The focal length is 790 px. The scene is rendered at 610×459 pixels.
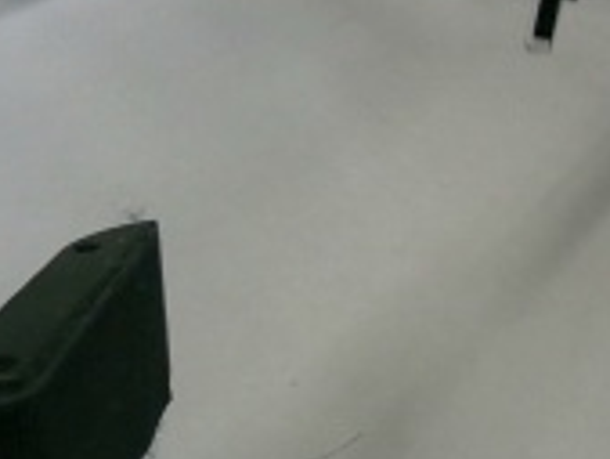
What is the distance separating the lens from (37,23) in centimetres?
24.4

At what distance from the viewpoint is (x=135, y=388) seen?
89 millimetres

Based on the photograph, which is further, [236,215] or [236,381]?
[236,215]

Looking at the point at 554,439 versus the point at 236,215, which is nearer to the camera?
the point at 554,439

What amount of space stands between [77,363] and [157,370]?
2.2 centimetres

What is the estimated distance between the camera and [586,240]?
215 millimetres

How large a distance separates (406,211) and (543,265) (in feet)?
0.13

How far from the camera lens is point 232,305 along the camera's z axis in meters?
0.19

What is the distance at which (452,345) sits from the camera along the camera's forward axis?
0.19 metres

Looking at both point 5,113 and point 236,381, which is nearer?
point 236,381

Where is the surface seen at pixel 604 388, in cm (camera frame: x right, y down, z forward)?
(7.3, 3.9, 18.5)

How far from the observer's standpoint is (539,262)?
0.21 m

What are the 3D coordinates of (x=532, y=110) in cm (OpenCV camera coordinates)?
(7.4, -3.9, 24.8)

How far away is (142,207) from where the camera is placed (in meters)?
0.20

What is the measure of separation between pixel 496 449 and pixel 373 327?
0.131ft

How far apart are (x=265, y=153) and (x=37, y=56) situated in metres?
0.07

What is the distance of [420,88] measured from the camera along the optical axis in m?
0.25

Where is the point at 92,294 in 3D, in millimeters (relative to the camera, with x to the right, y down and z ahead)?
(-21, 6, 81)

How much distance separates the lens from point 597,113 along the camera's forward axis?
0.826ft

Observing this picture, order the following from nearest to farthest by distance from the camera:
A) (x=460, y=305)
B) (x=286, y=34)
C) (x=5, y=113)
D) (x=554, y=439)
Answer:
(x=554, y=439) < (x=460, y=305) < (x=5, y=113) < (x=286, y=34)

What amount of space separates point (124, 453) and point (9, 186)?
0.14m

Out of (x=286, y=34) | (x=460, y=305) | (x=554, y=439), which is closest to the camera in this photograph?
(x=554, y=439)

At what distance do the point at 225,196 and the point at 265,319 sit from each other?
39mm
